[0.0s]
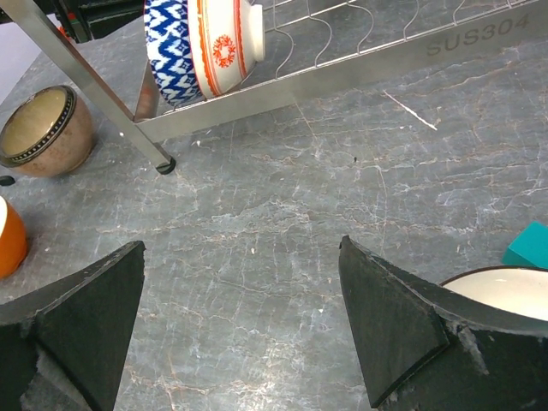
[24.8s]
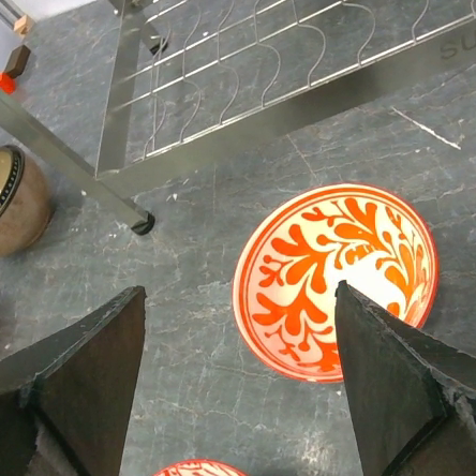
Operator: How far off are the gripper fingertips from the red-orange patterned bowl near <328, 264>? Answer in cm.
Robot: 15.7 cm in a straight line.
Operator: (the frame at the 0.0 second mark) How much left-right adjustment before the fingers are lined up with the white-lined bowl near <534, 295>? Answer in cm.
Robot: Around 14.3 cm right.
